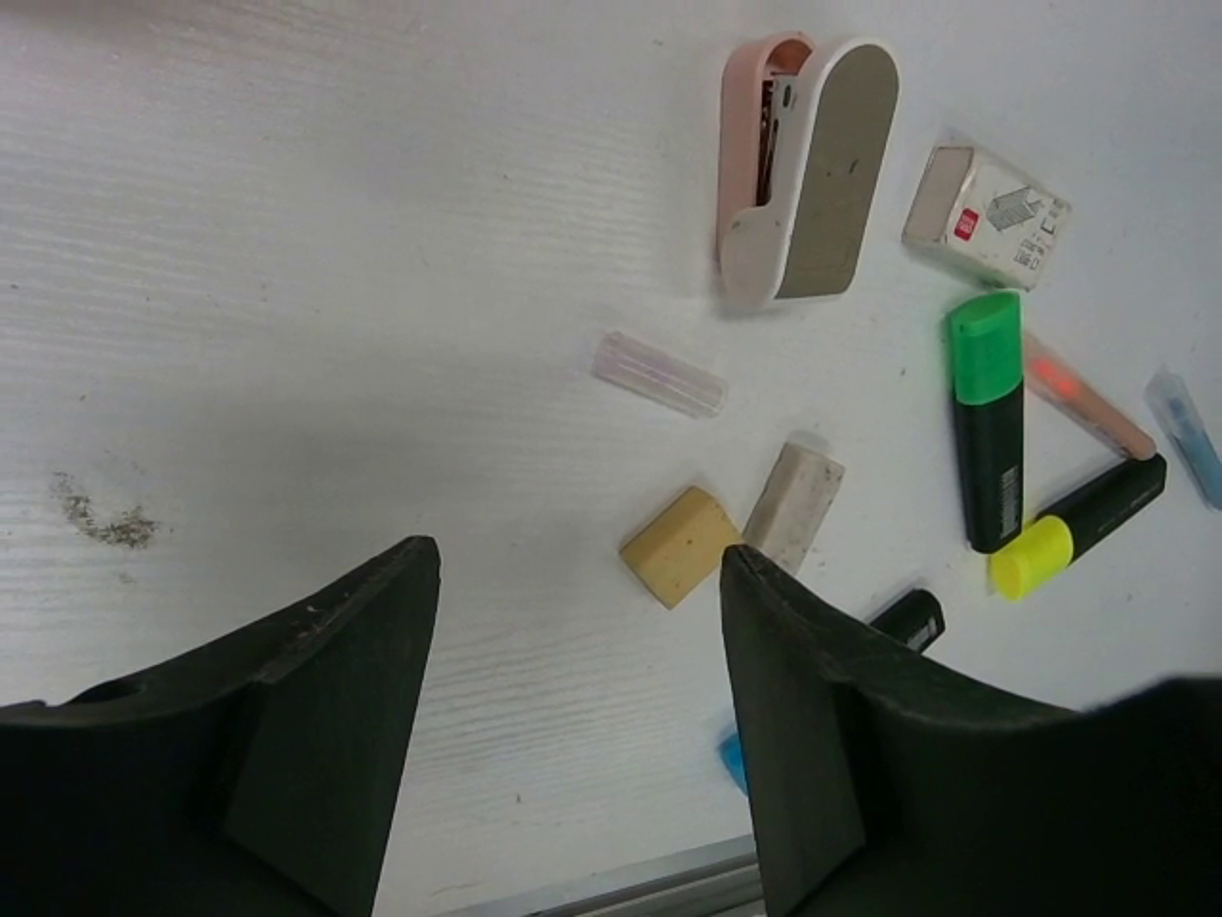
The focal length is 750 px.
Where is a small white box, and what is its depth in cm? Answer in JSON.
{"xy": [982, 218], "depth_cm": 22.7}
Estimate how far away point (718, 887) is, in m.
0.309
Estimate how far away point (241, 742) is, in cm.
7.1
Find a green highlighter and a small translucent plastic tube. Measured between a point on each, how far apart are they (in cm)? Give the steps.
Green highlighter: at (986, 325), depth: about 24.5 cm
Small translucent plastic tube: at (631, 363), depth: about 20.7 cm
Offset in the image plane: about 12.0 cm
Depth offset = 24.5 - 20.7 = 3.8 cm
Total distance = sqrt(offset in the image plane^2 + depth offset^2) = sqrt(12.0^2 + 3.8^2) = 12.6 cm
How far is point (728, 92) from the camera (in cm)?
19.0
